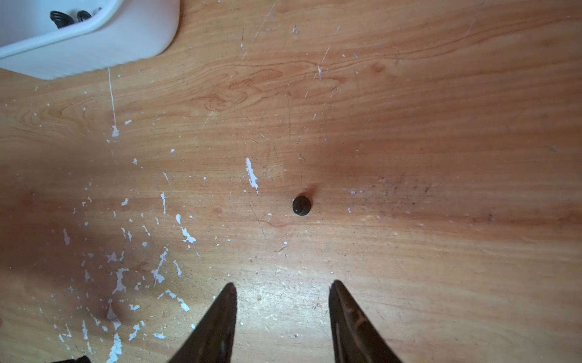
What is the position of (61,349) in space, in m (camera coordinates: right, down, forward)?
(-0.273, 0.198, 0.250)

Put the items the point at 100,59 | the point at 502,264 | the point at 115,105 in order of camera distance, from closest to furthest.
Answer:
1. the point at 502,264
2. the point at 100,59
3. the point at 115,105

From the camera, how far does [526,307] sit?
0.14 m

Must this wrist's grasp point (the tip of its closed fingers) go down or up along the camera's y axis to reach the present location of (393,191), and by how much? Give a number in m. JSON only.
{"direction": "up", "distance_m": 0.040}

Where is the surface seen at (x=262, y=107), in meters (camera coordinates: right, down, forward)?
(-0.020, -0.061, 0.190)

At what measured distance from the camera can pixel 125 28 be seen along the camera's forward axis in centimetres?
17.1

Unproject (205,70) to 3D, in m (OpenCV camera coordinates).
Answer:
(-0.079, -0.100, 0.206)

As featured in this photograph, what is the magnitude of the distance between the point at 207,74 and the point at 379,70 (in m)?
0.16

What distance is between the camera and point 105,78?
9.42 inches

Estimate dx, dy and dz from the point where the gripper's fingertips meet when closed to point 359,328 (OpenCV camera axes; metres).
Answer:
(0.024, -0.004, -0.028)

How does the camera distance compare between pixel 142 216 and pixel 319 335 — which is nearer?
pixel 319 335

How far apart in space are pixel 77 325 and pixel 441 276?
0.39 m

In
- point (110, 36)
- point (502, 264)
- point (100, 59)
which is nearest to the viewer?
point (502, 264)

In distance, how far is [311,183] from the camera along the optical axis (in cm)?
17.8

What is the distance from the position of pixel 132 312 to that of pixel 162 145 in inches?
6.85

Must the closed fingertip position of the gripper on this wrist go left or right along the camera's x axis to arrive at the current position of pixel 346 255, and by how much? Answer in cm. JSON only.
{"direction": "right", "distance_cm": 5.1}

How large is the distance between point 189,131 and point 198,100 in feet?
0.10

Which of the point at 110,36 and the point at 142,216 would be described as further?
the point at 142,216

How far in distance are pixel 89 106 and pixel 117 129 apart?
0.05 meters

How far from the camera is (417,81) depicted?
0.16m

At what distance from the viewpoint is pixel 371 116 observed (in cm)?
16.7

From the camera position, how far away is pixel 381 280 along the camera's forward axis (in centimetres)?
16.3

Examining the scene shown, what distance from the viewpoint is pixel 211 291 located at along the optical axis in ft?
0.66

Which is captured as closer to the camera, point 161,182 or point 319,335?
point 319,335

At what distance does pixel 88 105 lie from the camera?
0.24 meters

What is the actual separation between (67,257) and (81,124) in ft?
0.50

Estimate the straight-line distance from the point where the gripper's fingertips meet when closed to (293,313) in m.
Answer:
0.10
